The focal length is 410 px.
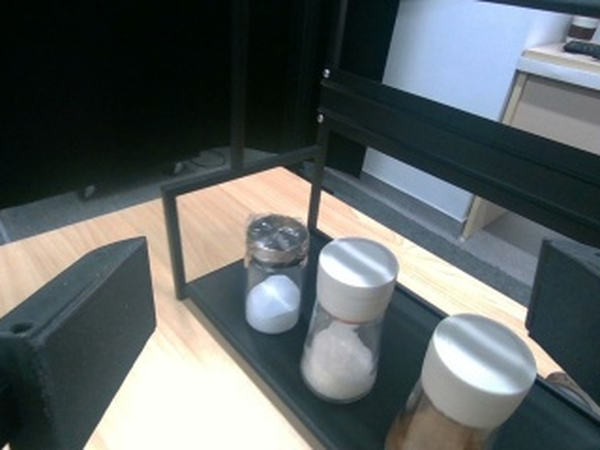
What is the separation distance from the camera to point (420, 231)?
5.997 ft

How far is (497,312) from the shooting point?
0.470 metres

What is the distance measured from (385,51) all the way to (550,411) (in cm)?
150.5

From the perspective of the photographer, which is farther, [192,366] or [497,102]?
[497,102]

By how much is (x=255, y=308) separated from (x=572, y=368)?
1.069 feet

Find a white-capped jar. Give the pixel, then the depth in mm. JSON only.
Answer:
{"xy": [347, 325], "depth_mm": 295}

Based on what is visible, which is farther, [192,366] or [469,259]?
[469,259]

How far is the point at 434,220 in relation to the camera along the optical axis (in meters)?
1.840

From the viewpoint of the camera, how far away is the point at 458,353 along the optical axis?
0.228 m

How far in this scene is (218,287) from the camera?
458mm

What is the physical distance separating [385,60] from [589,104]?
725 mm

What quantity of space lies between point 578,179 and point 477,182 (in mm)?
76

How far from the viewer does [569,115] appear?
4.361 feet

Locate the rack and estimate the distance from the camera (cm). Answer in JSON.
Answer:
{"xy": [509, 158], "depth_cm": 31.6}

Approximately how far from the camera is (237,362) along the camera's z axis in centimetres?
39.3

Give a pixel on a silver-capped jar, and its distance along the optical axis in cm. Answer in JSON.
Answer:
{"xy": [276, 276], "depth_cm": 36.2}

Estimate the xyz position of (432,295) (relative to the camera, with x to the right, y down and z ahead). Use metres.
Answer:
(0.159, 0.084, 0.488)

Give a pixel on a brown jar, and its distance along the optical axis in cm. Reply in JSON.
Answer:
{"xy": [458, 394], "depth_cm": 21.7}

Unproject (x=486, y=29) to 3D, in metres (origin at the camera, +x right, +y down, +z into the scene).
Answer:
(0.622, -0.654, 1.347)

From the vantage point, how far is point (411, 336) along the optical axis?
0.416m
